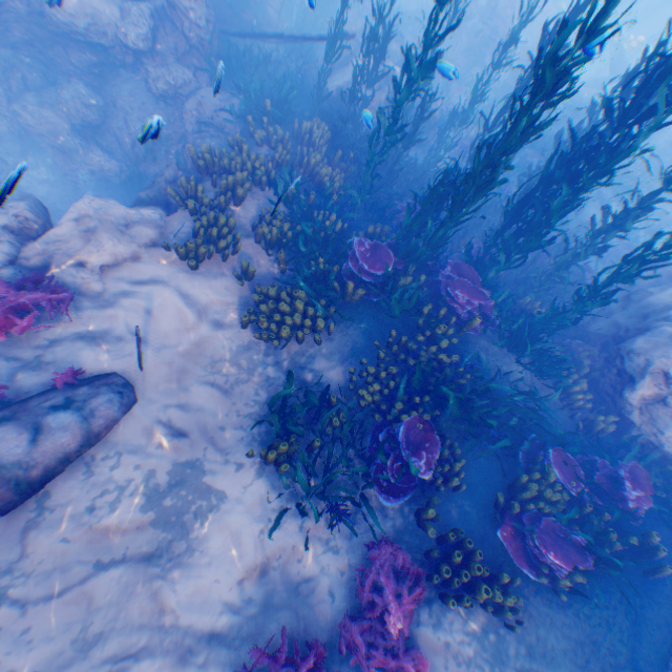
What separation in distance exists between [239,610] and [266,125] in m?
11.4

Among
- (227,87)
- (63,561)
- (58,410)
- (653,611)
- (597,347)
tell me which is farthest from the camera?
(227,87)

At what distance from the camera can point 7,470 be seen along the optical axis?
14.6 feet

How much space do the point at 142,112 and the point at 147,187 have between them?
5.36 meters

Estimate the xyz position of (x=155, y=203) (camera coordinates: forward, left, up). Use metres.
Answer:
(8.74, 4.69, 3.46)

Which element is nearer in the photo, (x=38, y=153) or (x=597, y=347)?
(x=597, y=347)

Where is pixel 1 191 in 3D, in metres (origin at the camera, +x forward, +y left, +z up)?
(3.16, 3.15, 1.36)

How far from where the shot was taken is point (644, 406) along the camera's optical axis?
7.80 meters

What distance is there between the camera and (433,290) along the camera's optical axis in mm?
8031

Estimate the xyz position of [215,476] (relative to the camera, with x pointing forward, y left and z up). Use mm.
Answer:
(5703, 2041, -2379)

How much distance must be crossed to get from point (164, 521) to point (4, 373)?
351cm

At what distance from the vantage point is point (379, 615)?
5.15 m

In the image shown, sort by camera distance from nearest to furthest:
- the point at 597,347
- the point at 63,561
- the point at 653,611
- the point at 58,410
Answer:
the point at 63,561 < the point at 58,410 < the point at 653,611 < the point at 597,347

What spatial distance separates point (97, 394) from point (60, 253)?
3.12 meters

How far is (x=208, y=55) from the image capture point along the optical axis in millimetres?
11641

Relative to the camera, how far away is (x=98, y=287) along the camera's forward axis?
21.1 feet

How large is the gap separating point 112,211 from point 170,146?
22.4 ft

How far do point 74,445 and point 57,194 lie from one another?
13.9m

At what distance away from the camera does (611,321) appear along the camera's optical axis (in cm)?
911

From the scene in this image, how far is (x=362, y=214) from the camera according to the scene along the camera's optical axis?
33.3ft

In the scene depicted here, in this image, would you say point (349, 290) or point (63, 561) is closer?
point (63, 561)

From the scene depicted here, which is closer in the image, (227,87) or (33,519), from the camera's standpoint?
(33,519)

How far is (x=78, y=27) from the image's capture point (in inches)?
410
